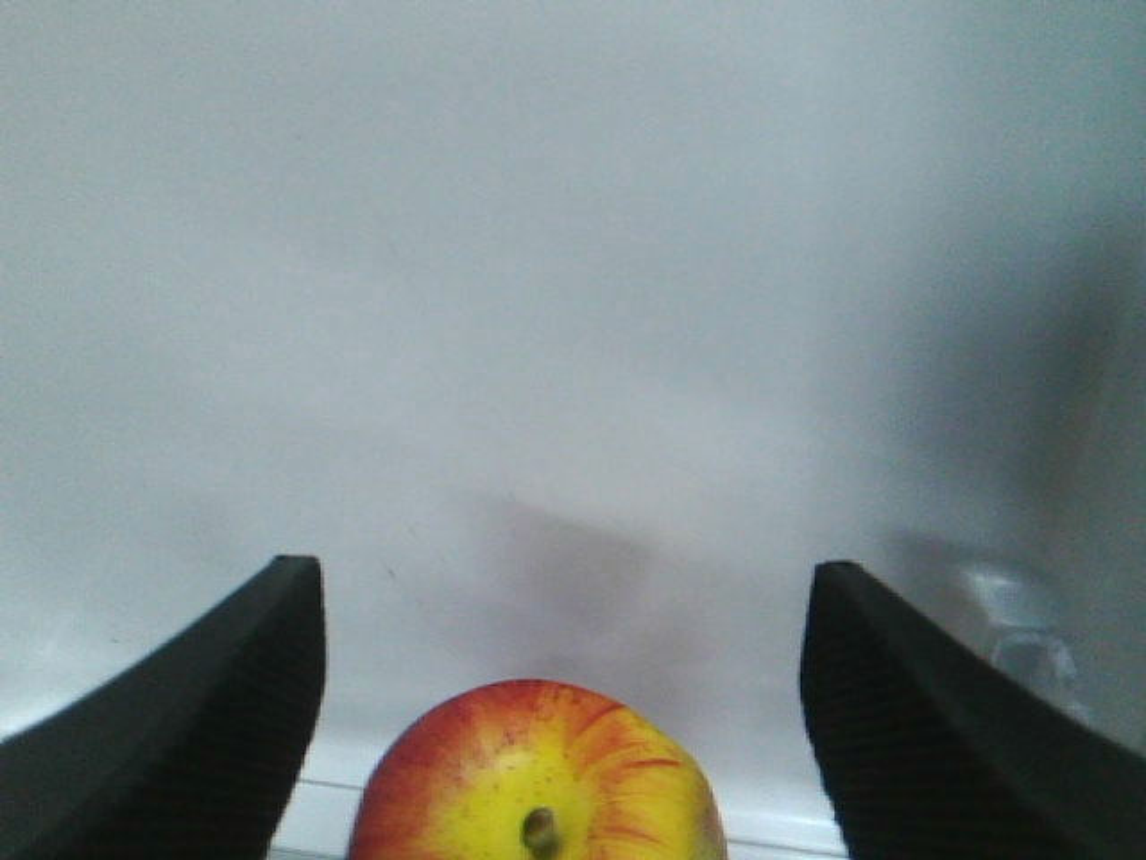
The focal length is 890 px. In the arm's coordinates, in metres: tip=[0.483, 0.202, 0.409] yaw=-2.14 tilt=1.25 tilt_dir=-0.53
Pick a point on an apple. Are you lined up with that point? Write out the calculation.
Apple: at (536, 789)
Where the gripper would land if lowered straight down: (612, 835)
Offset right in the picture: about -0.015 m
Offset up in the picture: about 0.010 m
Picture right, in the arm's axes = (cos(yaw), sin(yaw)) = (cos(-2.14), sin(-2.14)) = (-0.539, -0.842)
Picture up, in the arm's axes = (-sin(yaw), cos(yaw)) = (0.842, -0.539)
Move = offset right * picture right + offset up * picture up = -0.015 * (-0.539, -0.842) + 0.010 * (0.842, -0.539) = (0.017, 0.007) m
Target = tip + move = (0.483, 0.202) + (0.017, 0.007) = (0.500, 0.209) m
Length of the move = sqrt(0.017^2 + 0.007^2) = 0.018 m
Lined up (within 0.02 m)? 0.018 < 0.02, so yes
